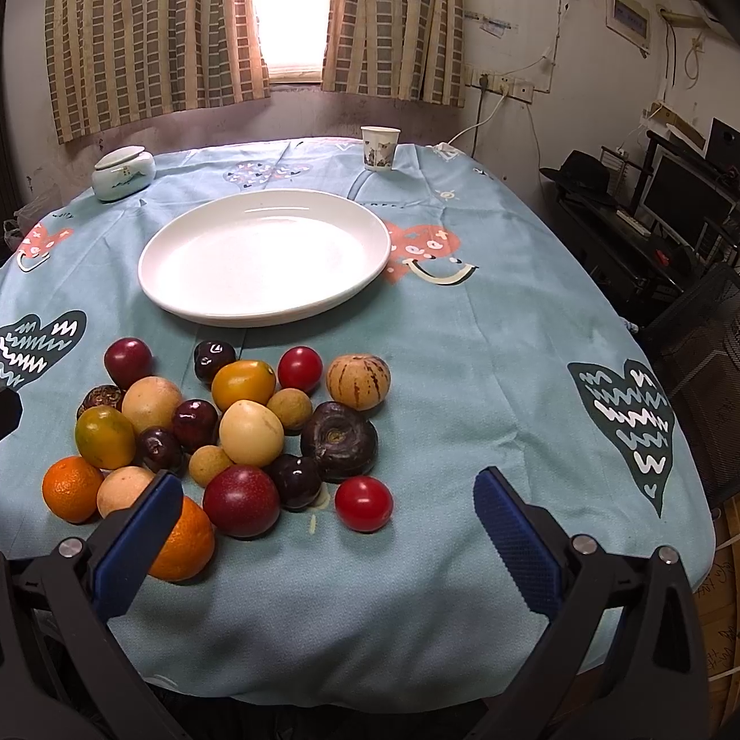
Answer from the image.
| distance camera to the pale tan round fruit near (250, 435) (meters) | 0.188 |
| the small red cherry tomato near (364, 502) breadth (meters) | 0.030 |
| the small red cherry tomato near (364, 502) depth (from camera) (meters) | 0.169 |
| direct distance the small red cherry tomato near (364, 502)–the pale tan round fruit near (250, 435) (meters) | 0.071 |
